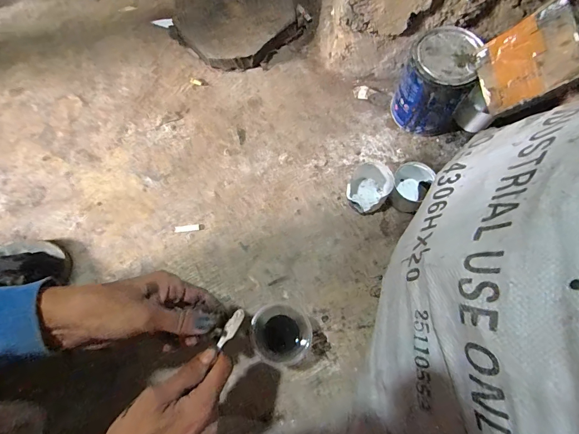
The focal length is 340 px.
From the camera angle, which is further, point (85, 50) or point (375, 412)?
point (85, 50)

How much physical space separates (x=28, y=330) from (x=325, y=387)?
13.73 inches

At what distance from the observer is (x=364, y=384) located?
38.4 centimetres

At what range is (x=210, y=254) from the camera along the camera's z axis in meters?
0.52

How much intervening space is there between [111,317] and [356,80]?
1.830ft

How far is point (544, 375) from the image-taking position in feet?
0.63

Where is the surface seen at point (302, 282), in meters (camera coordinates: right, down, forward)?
(0.019, 0.098, 0.513)

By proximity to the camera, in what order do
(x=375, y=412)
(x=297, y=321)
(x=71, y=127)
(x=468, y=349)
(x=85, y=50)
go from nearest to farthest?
(x=468, y=349), (x=375, y=412), (x=297, y=321), (x=71, y=127), (x=85, y=50)

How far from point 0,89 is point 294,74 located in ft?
1.77

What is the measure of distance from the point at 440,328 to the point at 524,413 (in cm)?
7.8

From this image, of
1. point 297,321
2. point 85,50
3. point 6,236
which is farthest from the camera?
point 85,50

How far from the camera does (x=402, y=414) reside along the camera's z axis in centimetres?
31.3

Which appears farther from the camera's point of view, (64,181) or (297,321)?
(64,181)

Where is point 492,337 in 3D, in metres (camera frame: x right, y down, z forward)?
(0.132, 0.078, 0.222)

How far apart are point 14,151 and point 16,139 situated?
22mm

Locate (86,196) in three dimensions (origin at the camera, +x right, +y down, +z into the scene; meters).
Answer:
(-0.329, -0.034, 0.554)

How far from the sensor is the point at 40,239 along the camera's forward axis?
1.701 ft

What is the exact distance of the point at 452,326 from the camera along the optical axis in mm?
259

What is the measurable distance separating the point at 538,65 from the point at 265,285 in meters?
0.45

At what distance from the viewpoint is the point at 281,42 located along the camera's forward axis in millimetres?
647

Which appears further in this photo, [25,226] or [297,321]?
[25,226]

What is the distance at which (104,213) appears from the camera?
0.55 meters

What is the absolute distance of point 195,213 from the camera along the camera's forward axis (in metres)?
0.55
